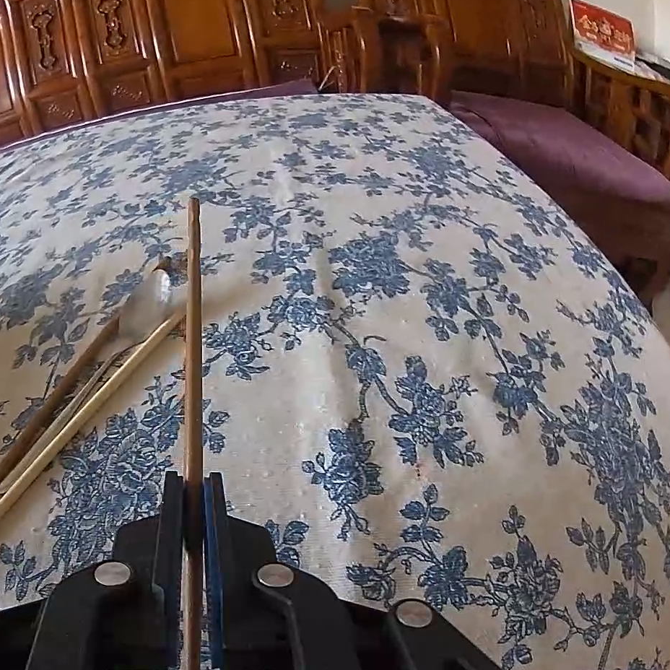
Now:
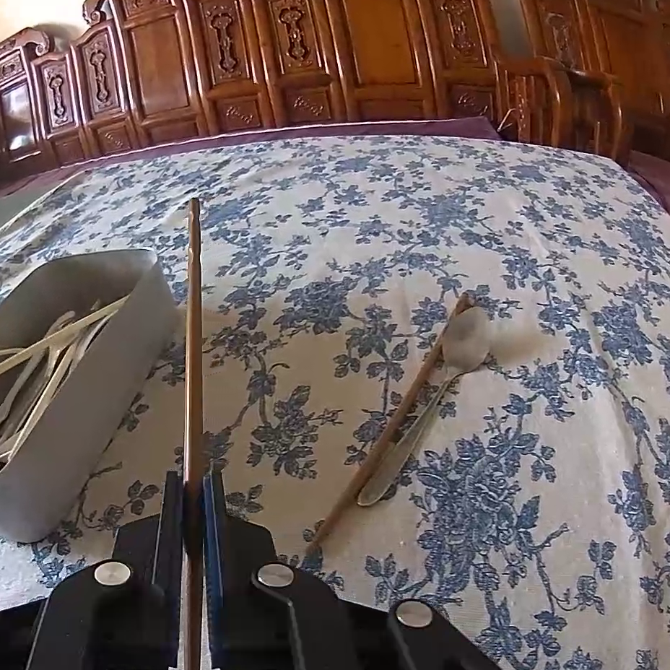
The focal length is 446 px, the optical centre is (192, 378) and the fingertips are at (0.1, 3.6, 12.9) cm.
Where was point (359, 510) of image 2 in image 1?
[0, 499]
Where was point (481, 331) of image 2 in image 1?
[154, 294]
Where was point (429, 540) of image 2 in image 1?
[59, 526]
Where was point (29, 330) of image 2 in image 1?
out of view
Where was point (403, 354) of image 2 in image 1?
[81, 333]
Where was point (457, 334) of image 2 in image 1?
[134, 303]
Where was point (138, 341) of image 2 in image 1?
out of view
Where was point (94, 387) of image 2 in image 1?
out of view
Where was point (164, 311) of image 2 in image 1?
out of view
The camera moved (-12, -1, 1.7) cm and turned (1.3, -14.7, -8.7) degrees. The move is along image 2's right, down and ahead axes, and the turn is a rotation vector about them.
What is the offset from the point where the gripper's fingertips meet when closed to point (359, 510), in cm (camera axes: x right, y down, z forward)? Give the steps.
Same point in image 1: (0, 499)
Lens distortion: too large to triangulate
Depth by eye ~ 18.3 cm
Right of the camera ~ 7.5 cm
Down from the camera ~ 5.9 cm
From the fingertips = (right, down, depth) - fingertips = (7.5, 5.9, 18.3) - (0.1, 3.6, 12.9) = (7.4, 2.3, 5.4) cm
Is that point where the fingertips would close? no
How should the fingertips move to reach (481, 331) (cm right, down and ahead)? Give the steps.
Same point in image 1: (154, 294)
Lens distortion: too large to triangulate
Depth by eye ~ 21.9 cm
Right of the camera ~ 16.9 cm
Down from the camera ~ -2.8 cm
From the fingertips = (right, down, depth) - fingertips = (16.9, -2.8, 21.9) - (0.1, 3.6, 12.9) = (16.8, -6.4, 9.0) cm
Is that point where the fingertips would close? no
